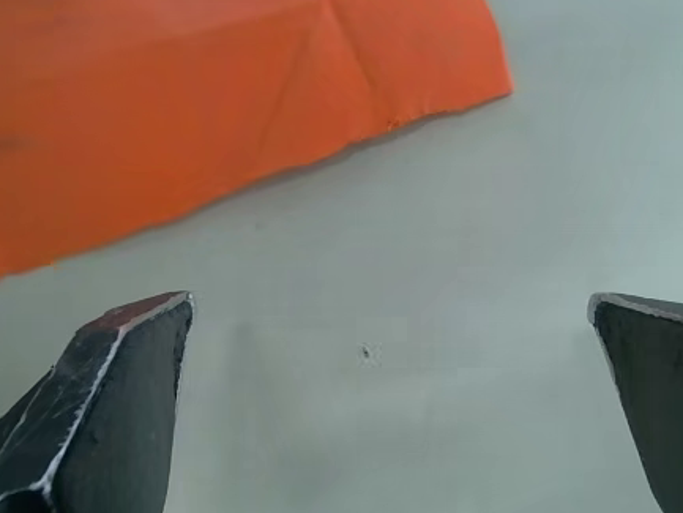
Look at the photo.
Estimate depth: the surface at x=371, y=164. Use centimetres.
Around 14.0cm.
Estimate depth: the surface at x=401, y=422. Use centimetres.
Around 12.8cm.
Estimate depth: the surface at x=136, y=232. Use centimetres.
Around 13.2cm.
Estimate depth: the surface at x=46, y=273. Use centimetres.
Around 12.6cm.
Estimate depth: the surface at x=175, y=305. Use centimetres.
Around 9.7cm.
